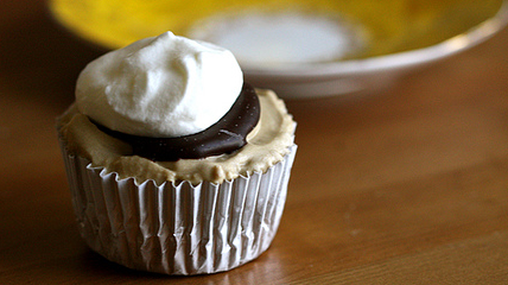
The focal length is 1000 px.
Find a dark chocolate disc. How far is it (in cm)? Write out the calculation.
Pixel: (203, 139)
Opposite edges: (133, 153), (259, 118)
Size in the image = √((259 − 133)² + (153 − 118)²) = 131 px
Real size ≈ 3.7 cm
Distance from the camera = focal length × real size ÷ size in the image = 1000 × 3.7 ÷ 131 = 28.2 cm
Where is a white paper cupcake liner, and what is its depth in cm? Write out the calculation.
Pixel: (177, 217)
Opposite edges: (75, 213), (279, 220)
Size in the image = √((279 − 75)² + (220 − 213)²) = 204 px
Real size ≈ 5.9 cm
Distance from the camera = focal length × real size ÷ size in the image = 1000 × 5.9 ÷ 204 = 28.9 cm
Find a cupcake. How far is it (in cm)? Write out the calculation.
Pixel: (176, 158)
Opposite edges: (107, 54), (245, 263)
Size in the image = √((245 − 107)² + (263 − 54)²) = 250 px
Real size ≈ 7.2 cm
Distance from the camera = focal length × real size ÷ size in the image = 1000 × 7.2 ÷ 250 = 28.8 cm
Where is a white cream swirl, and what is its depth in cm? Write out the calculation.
Pixel: (160, 87)
Opposite edges: (76, 95), (242, 78)
Size in the image = √((242 − 76)² + (95 − 78)²) = 167 px
Real size ≈ 4.8 cm
Distance from the camera = focal length × real size ÷ size in the image = 1000 × 4.8 ÷ 167 = 28.7 cm
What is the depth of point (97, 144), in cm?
28.8
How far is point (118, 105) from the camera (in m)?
0.28
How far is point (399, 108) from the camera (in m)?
0.41
